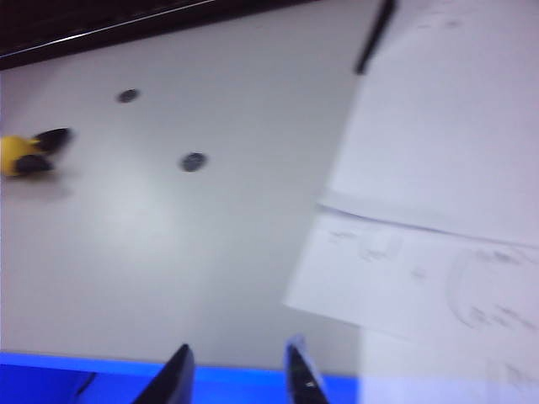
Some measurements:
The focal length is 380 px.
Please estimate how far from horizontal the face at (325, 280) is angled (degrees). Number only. 0
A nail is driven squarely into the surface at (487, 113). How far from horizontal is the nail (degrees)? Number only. 90
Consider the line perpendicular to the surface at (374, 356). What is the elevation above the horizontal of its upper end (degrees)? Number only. 89
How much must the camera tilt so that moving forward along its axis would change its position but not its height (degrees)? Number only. 49
